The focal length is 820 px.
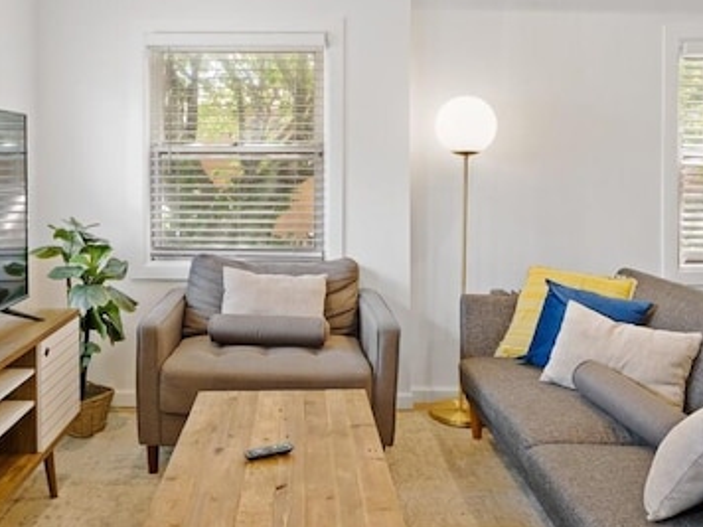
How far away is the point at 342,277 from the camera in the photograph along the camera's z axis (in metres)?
4.14

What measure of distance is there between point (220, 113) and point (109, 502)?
7.26 feet

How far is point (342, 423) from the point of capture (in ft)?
8.47

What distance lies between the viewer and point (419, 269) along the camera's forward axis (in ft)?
15.1

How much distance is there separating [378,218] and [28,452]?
2247 millimetres

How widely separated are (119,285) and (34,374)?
5.15 feet

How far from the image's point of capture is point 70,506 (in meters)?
2.99

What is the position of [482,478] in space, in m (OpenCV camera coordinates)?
(0.54, 0.89, 3.35)

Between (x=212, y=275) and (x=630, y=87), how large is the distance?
252cm

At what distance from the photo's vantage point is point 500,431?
3.04 meters

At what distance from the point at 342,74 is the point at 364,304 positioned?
1295 mm

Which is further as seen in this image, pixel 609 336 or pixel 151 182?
pixel 151 182

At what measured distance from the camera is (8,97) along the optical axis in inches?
155

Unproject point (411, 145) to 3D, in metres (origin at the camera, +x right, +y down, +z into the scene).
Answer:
(0.33, -0.65, 4.58)

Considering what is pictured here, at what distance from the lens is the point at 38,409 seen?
2888mm

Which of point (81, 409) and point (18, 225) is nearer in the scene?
point (18, 225)

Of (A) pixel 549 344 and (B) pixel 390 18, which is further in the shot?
(B) pixel 390 18

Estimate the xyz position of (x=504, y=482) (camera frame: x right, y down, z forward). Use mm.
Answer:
(620, 893, 3314)

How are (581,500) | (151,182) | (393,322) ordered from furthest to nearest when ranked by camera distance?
(151,182) > (393,322) > (581,500)

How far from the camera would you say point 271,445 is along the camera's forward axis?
231 cm

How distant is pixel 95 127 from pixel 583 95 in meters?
2.66

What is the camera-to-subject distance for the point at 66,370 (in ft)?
10.7

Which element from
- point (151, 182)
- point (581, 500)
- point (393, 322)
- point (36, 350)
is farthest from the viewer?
point (151, 182)
